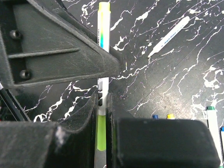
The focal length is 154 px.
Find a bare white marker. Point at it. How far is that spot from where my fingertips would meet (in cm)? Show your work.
Where the fingertips would meet: at (104, 95), depth ≈ 14.9 cm
Bare white marker: at (170, 36), depth ≈ 30.9 cm
Ahead = object depth − fingertip depth = 30.9 − 14.9 = 16.0 cm
Right of the fingertips ≈ 12.6 cm
Down from the fingertips ≈ -10.2 cm
Straight-line distance = √(ahead² + right² + down²) = √(16.0² + 12.6² + (-10.2)²) = 22.8 cm
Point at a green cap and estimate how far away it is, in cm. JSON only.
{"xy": [101, 131], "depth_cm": 15.2}
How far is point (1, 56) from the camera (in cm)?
10.6
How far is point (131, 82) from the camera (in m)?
0.310
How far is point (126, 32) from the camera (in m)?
0.336
